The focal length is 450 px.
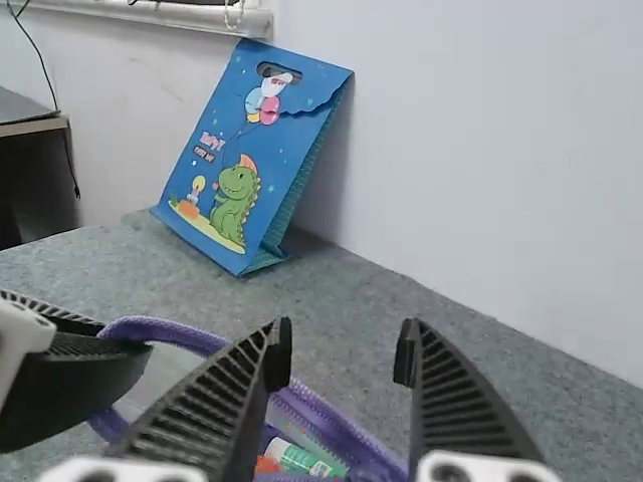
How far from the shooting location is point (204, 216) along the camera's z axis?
0.574 metres

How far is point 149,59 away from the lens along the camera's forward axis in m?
0.809

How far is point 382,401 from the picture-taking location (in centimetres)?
37.6

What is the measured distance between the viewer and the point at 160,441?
3.18 inches

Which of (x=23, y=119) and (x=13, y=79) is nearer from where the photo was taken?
(x=23, y=119)

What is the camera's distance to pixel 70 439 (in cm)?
32.5

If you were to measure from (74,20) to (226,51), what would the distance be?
51.6 cm

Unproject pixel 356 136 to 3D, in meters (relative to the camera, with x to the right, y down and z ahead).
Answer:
(0.030, -0.126, 0.538)

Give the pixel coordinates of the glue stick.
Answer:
(306, 460)

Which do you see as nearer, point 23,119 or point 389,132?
point 389,132

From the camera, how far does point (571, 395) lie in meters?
0.395

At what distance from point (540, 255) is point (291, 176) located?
0.272 meters

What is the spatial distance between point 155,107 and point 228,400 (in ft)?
2.798

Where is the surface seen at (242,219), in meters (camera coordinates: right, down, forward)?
(-0.104, -0.026, 0.533)

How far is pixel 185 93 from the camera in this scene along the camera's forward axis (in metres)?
0.767

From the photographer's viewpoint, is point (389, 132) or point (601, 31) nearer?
point (601, 31)

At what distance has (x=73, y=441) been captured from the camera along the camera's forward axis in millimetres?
324

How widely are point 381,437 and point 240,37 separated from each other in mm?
543

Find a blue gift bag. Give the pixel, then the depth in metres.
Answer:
[256, 151], 0.555 metres
